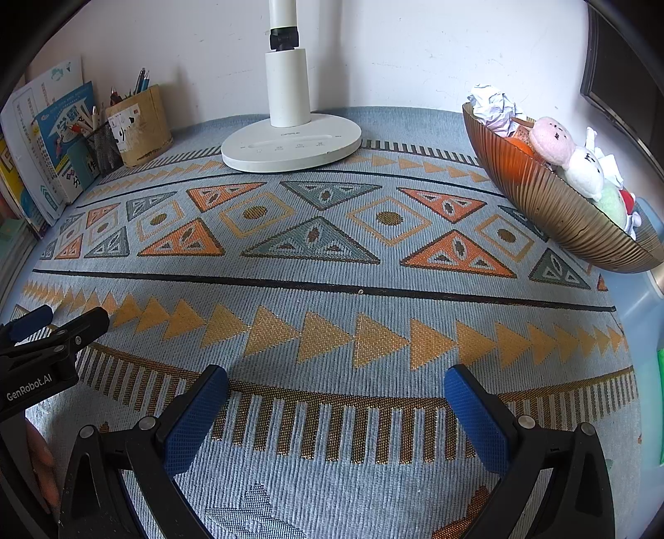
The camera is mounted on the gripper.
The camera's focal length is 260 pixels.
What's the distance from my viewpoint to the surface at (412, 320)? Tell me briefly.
Looks like 130 mm.

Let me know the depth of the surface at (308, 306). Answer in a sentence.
Its depth is about 136 mm.

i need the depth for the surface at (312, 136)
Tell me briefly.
Roughly 240 mm.

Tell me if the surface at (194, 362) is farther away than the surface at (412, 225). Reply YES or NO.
NO

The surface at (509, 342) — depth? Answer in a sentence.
I'd estimate 119 mm.

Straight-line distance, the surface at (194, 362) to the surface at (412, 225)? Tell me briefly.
Looks like 165 mm.

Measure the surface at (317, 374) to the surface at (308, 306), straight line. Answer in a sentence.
It's about 38 mm.

